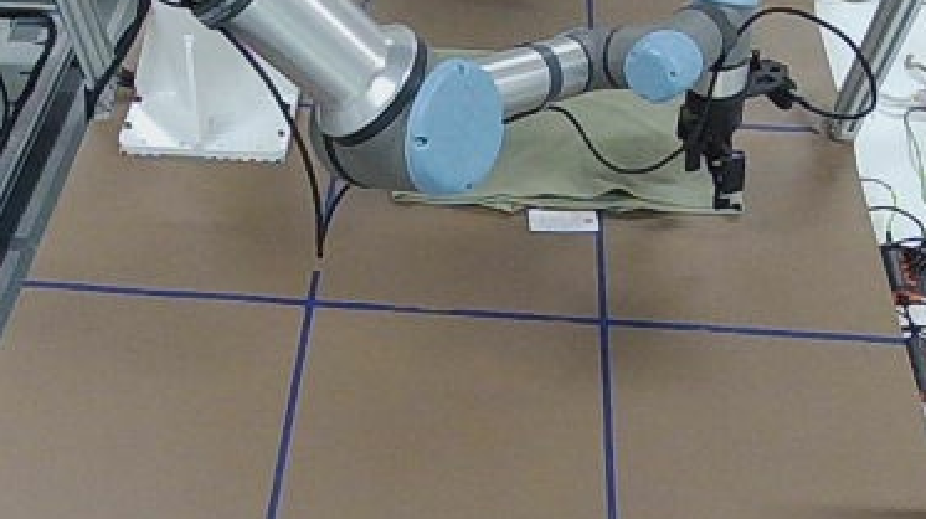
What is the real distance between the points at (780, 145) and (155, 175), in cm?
96.8
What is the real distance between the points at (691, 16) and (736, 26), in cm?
6.1
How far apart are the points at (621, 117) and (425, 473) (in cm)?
69.6
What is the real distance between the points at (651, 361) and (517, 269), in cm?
22.6
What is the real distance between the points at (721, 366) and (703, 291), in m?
0.125
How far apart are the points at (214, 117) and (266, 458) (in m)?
0.594
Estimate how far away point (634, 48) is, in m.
1.041
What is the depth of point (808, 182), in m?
1.388
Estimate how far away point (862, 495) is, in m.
1.090
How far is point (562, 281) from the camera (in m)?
1.272
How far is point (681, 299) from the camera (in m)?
1.260
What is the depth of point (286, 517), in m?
1.074
